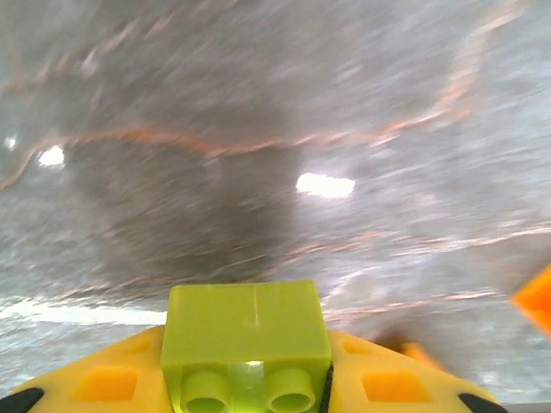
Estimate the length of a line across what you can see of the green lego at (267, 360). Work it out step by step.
Physical span: about 3.1 cm
Edge pixels: (161, 360), (331, 360)
Apparent span = 331 - 161 = 170 px
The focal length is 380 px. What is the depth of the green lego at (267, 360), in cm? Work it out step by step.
Distance from the camera = focal length * physical span / apparent span = 380 * 3.1 / 170 = 6.9 cm
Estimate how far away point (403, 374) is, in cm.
6.8
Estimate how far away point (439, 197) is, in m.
0.10
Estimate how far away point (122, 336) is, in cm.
11.1
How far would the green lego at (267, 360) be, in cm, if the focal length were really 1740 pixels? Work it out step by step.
Distance from the camera = focal length * physical span / apparent span = 1740 * 3.1 / 170 = 31.7 cm
